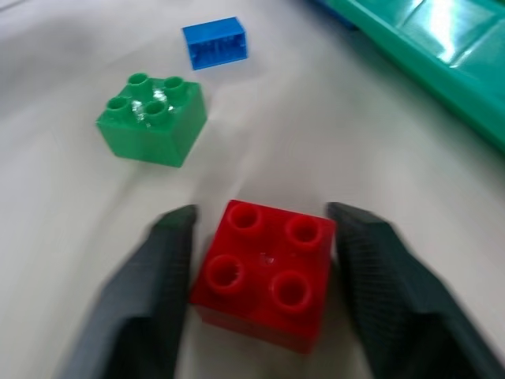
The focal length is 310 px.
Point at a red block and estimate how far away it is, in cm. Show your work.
Pixel: (267, 272)
Endpoints: (250, 336), (278, 209)
Apparent size = √((278 - 250)² + (336 - 209)²) = 130 px
Physical size ≈ 3.5 cm
Depth = focal length · physical size / apparent size = 310 · 3.5 / 130 = 8.3 cm
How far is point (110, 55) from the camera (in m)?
0.188
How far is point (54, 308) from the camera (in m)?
0.096
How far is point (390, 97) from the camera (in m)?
0.144
